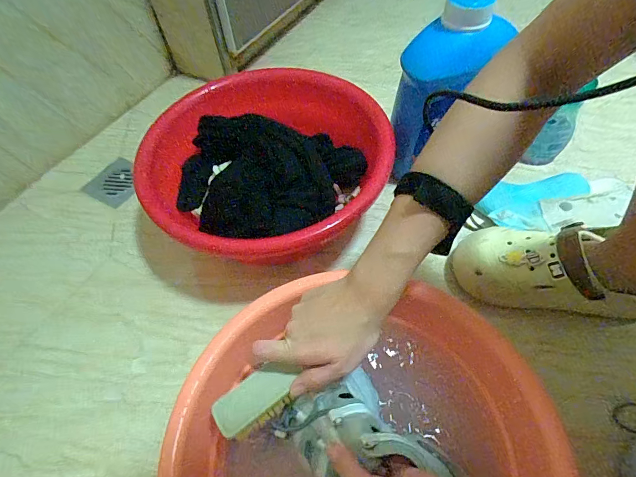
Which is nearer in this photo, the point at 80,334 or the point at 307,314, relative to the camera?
the point at 307,314

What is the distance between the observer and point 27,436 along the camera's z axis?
442mm

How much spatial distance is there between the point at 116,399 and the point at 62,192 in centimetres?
40.9

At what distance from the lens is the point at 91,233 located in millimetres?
613

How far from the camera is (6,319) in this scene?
528mm

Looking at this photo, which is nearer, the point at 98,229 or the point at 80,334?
the point at 80,334

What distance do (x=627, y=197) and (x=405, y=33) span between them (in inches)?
28.34

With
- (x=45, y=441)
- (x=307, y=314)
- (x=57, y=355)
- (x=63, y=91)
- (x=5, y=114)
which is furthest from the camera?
(x=63, y=91)

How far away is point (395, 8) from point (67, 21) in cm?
74.6

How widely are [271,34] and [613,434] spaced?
918 mm

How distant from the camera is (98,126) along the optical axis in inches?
29.51

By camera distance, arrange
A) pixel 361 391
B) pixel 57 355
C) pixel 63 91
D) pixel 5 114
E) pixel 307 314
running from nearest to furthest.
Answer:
1. pixel 307 314
2. pixel 361 391
3. pixel 57 355
4. pixel 5 114
5. pixel 63 91

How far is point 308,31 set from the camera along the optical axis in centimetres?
91.7

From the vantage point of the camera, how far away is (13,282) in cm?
56.3

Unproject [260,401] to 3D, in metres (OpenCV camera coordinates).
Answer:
(-0.054, 0.151, 0.341)

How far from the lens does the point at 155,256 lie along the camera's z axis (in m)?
0.585

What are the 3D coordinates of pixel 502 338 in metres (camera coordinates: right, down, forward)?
(0.236, 0.127, 0.469)

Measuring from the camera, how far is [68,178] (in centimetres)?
68.6

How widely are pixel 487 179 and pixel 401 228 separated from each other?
0.273 ft

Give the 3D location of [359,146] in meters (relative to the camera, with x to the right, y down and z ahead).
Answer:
(0.065, -0.146, 0.578)

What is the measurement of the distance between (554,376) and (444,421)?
16.4 cm

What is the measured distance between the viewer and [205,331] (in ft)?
1.661

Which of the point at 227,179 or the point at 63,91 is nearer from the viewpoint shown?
the point at 227,179
